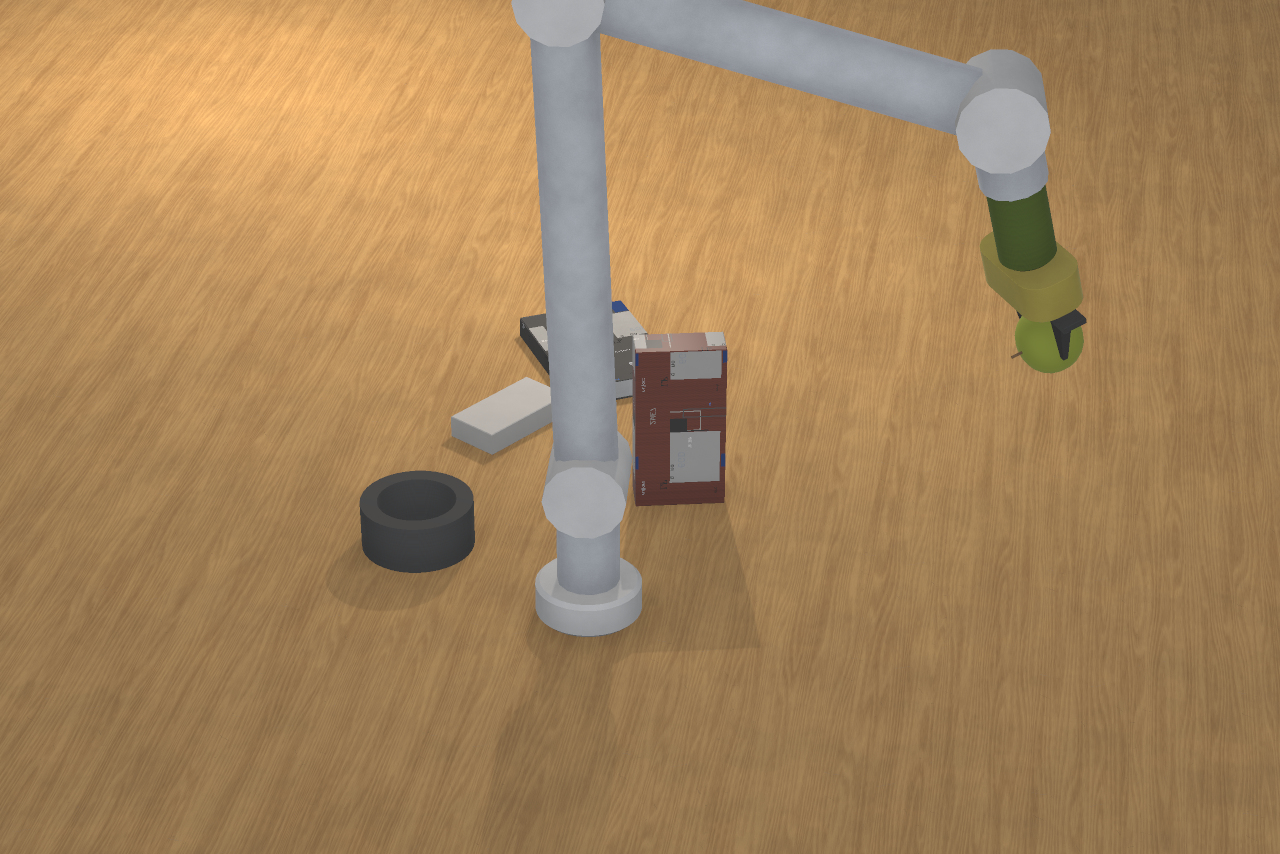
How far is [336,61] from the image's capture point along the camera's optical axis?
3724mm

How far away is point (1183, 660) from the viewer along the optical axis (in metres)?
2.51

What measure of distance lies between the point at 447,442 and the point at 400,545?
0.811 ft

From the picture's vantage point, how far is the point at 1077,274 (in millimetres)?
2324

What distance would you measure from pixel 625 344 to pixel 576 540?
1.677 ft

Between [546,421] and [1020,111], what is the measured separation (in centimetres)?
81.2

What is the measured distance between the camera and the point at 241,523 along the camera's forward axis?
2710 millimetres

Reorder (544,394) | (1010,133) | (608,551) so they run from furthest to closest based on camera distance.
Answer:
(544,394) > (608,551) > (1010,133)

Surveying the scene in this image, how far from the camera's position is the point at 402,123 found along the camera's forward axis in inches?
139.60

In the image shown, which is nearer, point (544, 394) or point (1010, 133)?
point (1010, 133)

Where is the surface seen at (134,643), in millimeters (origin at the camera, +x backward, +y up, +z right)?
(-2531, -197, -460)

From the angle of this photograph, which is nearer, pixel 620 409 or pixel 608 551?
pixel 608 551

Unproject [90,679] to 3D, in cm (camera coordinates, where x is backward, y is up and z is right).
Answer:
(-248.2, -22.5, -49.0)

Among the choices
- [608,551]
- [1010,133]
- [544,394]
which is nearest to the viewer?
[1010,133]

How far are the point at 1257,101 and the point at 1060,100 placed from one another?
255 mm

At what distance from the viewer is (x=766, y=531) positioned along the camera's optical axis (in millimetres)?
2698

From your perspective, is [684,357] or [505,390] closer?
[684,357]

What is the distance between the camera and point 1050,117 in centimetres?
356.3

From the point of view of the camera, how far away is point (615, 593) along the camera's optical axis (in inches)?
99.98

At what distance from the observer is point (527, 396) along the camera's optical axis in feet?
9.45

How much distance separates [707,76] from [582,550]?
1.31 m

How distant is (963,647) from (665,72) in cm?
136.9

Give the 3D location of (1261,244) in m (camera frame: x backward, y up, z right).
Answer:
(-3.245, 0.213, 0.725)
